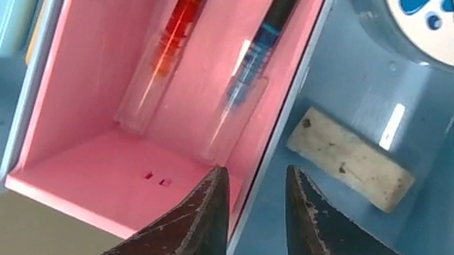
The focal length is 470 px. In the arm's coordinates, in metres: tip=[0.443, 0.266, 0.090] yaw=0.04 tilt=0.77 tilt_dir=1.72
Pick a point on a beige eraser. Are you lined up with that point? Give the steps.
Beige eraser: at (345, 155)
Spot straight below the gripper: (256, 176)
Error right in the image ~ 0.031 m
Error up in the image ~ -0.003 m
Image right, in the arm's axes = (cos(yaw), sin(yaw)) = (cos(0.04), sin(0.04)) = (0.999, 0.040)
Image up, in the arm's axes = (-sin(yaw), cos(yaw)) = (-0.040, 0.999)
Move = error right * image right + error up * image up = 0.031 * (0.999, 0.040) + (-0.003) * (-0.040, 0.999) = (0.031, -0.002) m
New position = tip + move = (0.443, 0.266) + (0.031, -0.002) = (0.474, 0.264) m
Distance to move = sqrt(0.031**2 + (-0.002)**2) = 0.031 m
Lined up (within 0.02 m)? 0.031 >= 0.02, so no
